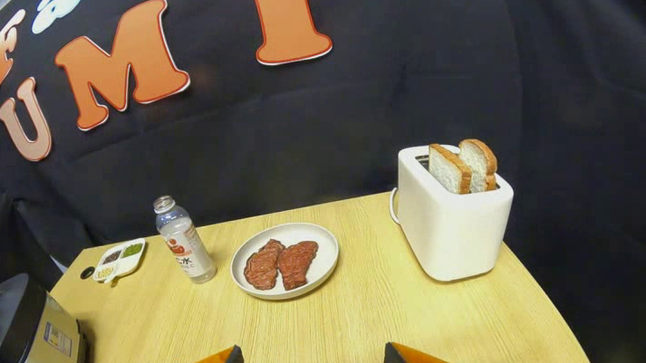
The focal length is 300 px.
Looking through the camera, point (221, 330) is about 15.5 inches away.
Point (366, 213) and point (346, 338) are 13.9 inches apart.
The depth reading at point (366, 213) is 25.8 inches.
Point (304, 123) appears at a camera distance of 26.9 inches.
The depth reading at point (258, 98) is 25.4 inches.
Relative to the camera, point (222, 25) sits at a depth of 21.7 inches.
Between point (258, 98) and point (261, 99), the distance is 0.3 inches.
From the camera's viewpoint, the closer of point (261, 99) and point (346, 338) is point (346, 338).
